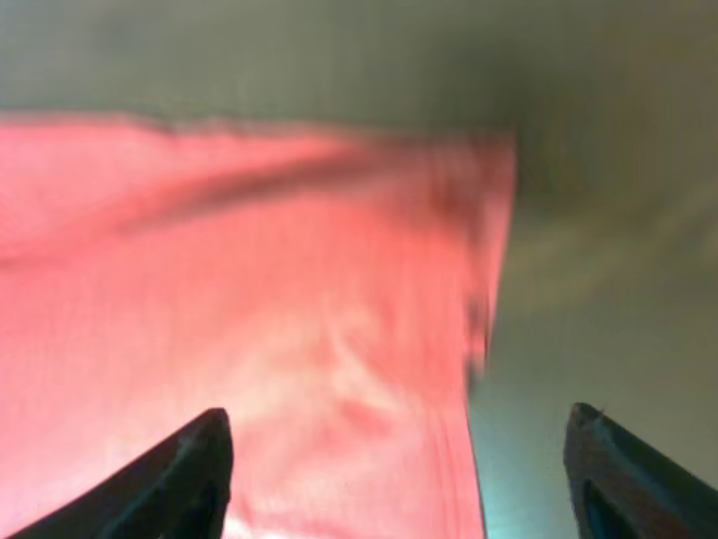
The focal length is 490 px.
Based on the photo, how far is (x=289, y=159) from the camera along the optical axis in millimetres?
291

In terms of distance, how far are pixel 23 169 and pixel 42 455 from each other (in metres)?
0.187

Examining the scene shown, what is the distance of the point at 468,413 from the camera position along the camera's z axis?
0.250 m

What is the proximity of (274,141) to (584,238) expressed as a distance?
185mm

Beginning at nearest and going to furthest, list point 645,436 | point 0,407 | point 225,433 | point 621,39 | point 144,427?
point 225,433 → point 645,436 → point 621,39 → point 144,427 → point 0,407

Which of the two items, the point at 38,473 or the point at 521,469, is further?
the point at 38,473

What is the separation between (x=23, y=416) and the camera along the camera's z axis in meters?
0.322

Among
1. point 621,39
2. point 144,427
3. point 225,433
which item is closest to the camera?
point 225,433

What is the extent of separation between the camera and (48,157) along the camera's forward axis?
0.338 m

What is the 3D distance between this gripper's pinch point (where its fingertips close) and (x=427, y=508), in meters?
0.182

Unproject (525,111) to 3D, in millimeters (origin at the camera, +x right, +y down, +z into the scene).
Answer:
(91, -86, 257)

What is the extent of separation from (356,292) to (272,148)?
101 mm

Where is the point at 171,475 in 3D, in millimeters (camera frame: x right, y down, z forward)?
(-27, 30, 73)

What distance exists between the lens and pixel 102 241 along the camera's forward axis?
12.59 inches

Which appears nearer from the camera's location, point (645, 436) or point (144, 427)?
point (645, 436)

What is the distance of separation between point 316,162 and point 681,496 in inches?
10.02

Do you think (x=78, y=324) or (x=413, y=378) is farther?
(x=78, y=324)

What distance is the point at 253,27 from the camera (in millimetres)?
307

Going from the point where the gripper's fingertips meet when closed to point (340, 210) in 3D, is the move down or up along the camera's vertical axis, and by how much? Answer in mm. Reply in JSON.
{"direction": "up", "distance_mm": 68}

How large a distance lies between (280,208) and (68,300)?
15.3 centimetres

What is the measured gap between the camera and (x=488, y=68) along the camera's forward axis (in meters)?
0.265

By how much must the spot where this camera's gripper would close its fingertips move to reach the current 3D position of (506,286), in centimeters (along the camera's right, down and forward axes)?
(7.1, -2.5, 15.6)

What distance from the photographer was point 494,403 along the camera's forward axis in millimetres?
247

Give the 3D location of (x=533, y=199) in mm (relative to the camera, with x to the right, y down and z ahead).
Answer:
(93, -37, 252)

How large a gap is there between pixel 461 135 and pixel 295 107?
3.99 inches

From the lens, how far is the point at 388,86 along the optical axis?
11.00 inches

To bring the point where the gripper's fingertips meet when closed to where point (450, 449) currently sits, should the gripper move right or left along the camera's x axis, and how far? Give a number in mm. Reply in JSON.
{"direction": "right", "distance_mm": 41}
